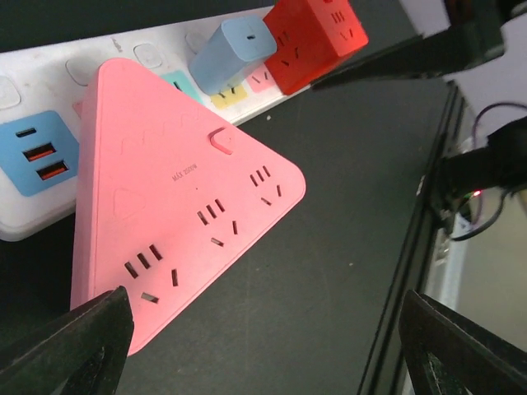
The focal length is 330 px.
To sit at the horizontal centre of the frame, the socket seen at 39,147 should move right.
Shifting the light blue plug seen at 242,43 onto where the socket seen at 39,147 is means going, along the camera's axes, 0.092 m left, 0.069 m down and 0.043 m back.
